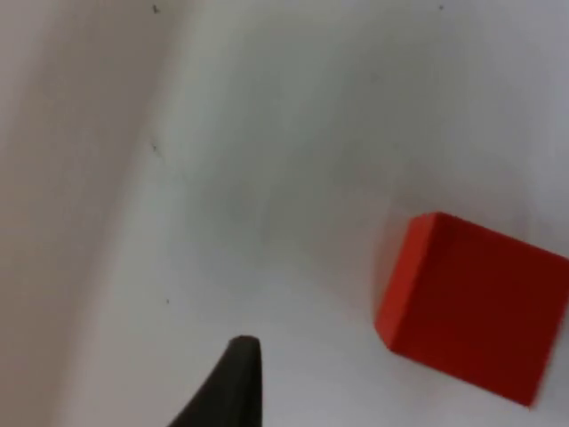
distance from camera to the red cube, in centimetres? The camera sees the red cube at a depth of 16.9 centimetres.
